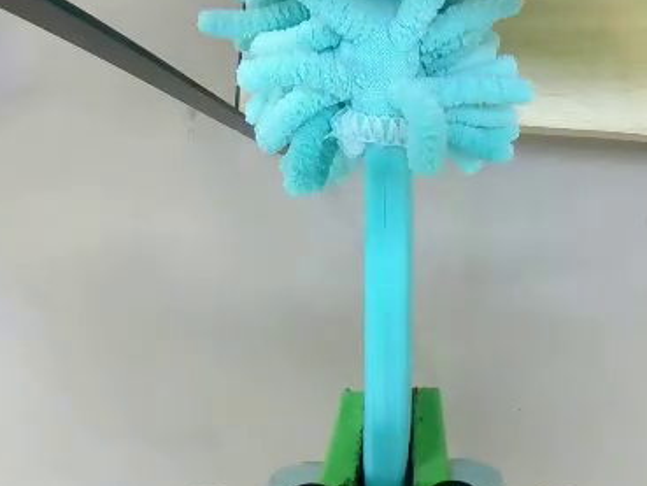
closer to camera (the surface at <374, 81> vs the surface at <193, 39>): The surface at <374, 81>
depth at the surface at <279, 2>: 129 millimetres
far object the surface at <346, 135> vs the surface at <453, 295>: The surface at <453, 295>
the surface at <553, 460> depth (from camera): 350 millimetres
